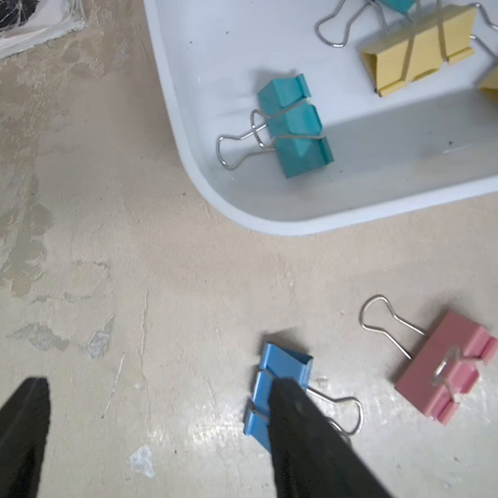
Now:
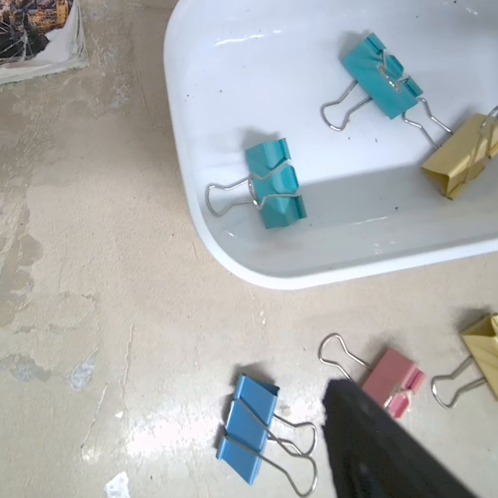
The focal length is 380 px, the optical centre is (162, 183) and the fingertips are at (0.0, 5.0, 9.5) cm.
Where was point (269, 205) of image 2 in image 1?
[281, 147]
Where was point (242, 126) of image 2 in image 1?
[254, 68]
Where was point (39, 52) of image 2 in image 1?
[31, 15]
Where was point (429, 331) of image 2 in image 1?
out of view
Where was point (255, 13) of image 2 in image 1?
out of view
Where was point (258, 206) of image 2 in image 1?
[275, 154]
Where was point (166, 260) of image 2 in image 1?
[178, 222]
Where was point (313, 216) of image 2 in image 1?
[342, 160]
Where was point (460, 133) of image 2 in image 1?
out of view
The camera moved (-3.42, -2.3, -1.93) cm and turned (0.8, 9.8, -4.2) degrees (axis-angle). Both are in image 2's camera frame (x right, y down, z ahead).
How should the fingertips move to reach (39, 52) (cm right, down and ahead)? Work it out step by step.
Match in image 1: (31, 15)
Lens distortion: small
With the camera's turn undone = (31, 15) rotated by (-0.8, -9.8, 4.2) degrees = (-32, -3)
Parallax in x = -32 - 39 = -71 px
Pixels from centre = -32 - 162 = -194 px
Depth = (focal length * move right - pixels from centre * move ahead) / parallax = (380 * (-3.42) - (-194) * (-1.93)) / (-71) = (-1299.6 - 374.42) / (-71) = -1674.02 / (-71) = 23.6 cm
Right of the camera ≈ -7.6 cm
Down from the camera ≈ -7.6 cm
From the fingertips = (right, down, depth) - fingertips = (-7.6, -7.6, 23.6) - (0.0, 5.0, 9.5) = (-7.6, -12.6, 14.1) cm
Between the fingers? no
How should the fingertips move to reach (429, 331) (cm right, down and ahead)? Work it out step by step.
Match in image 1: out of view, so can't triangulate
Estimated depth ≈ 24.6 cm
Right of the camera ≈ 17.4 cm
Down from the camera ≈ 9.0 cm
From the fingertips = (right, down, depth) - fingertips = (17.4, 9.0, 24.6) - (0.0, 5.0, 9.5) = (17.4, 4.0, 15.1) cm
Between the fingers? no
